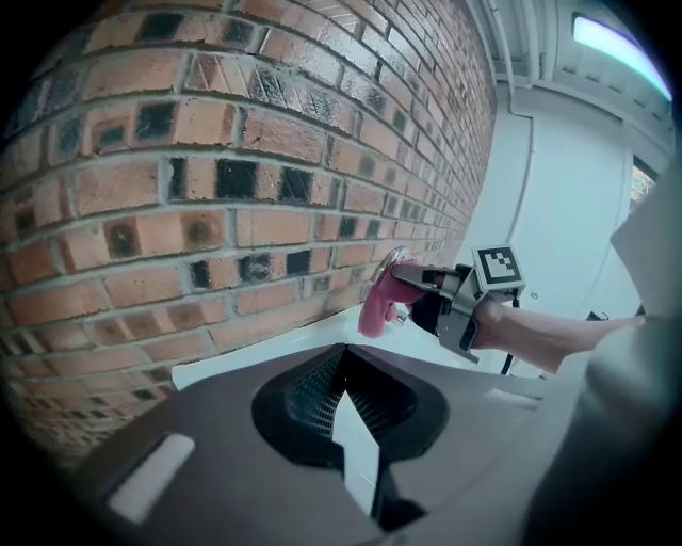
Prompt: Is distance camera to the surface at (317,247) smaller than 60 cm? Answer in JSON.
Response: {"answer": true}

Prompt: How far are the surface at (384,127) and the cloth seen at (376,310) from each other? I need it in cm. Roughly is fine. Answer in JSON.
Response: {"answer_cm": 33}

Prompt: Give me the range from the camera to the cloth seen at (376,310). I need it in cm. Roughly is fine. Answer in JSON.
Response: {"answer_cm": 27}

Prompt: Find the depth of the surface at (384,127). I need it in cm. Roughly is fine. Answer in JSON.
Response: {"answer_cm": 23}

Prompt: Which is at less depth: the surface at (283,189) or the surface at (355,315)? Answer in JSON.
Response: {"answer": "surface at (283,189)"}

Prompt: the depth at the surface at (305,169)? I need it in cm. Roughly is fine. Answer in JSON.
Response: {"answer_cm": 19}

